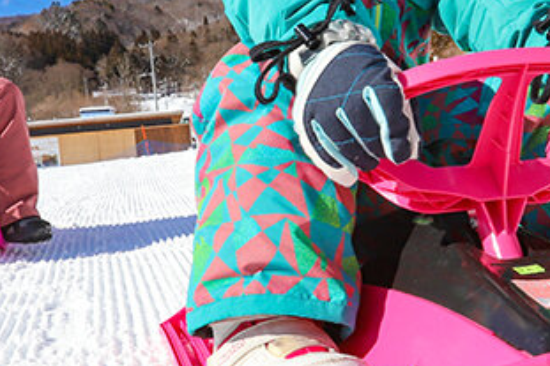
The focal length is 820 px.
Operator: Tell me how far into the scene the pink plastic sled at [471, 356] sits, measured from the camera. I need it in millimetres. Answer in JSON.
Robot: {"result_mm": 609}
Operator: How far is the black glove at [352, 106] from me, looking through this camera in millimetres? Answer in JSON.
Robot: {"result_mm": 628}
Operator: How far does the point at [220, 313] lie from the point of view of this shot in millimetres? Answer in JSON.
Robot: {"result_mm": 738}
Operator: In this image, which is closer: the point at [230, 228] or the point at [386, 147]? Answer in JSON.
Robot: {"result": "point at [386, 147]"}
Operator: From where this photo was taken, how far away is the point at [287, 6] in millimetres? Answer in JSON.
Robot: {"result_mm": 783}
